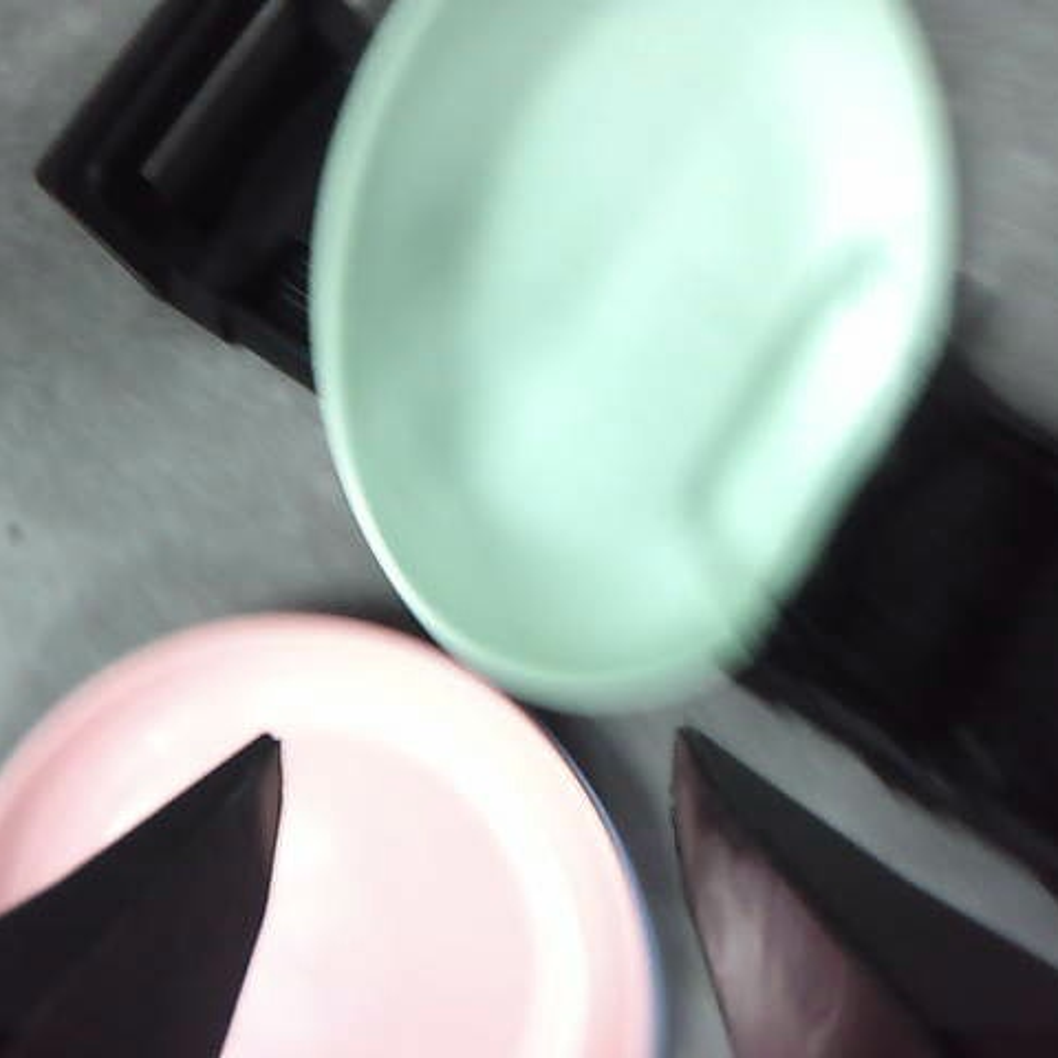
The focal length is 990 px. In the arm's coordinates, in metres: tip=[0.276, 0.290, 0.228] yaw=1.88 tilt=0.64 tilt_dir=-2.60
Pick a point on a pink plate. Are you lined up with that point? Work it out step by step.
Pink plate: pixel (457, 915)
Spot straight below the gripper: (567, 772)
Error right in the image ≈ -0.036 m
Error up in the image ≈ -0.042 m
Image right, in the arm's axes = (cos(yaw), sin(yaw)) = (cos(1.88), sin(1.88)) = (-0.304, 0.953)
Image up, in the arm's axes = (-sin(yaw), cos(yaw)) = (-0.953, -0.304)
Move = error right × image right + error up × image up = -0.036 × (-0.304, 0.953) + (-0.042) × (-0.953, -0.304) = (0.051, -0.022) m
Goal = tip + move = (0.276, 0.290) + (0.051, -0.022) = (0.327, 0.268) m
Length of the move = √(0.051² + (-0.022)²) = 0.056 m
Lined up (within 0.02 m)? 0.056 ≥ 0.02, so no
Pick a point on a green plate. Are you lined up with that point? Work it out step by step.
Green plate: pixel (633, 254)
Spot straight below the gripper: (567, 772)
Error right in the image ≈ 0.022 m
Error up in the image ≈ 0.136 m
Image right, in the arm's axes = (cos(yaw), sin(yaw)) = (cos(1.88), sin(1.88)) = (-0.304, 0.953)
Image up, in the arm's axes = (-sin(yaw), cos(yaw)) = (-0.953, -0.304)
Move = error right × image right + error up × image up = 0.022 × (-0.304, 0.953) + 0.136 × (-0.953, -0.304) = (-0.136, -0.020) m
Goal = tip + move = (0.276, 0.290) + (-0.136, -0.020) = (0.140, 0.270) m
Length of the move = √((-0.136)² + (-0.020)²) = 0.137 m
Lined up (within 0.02 m)? 0.137 ≥ 0.02, so no
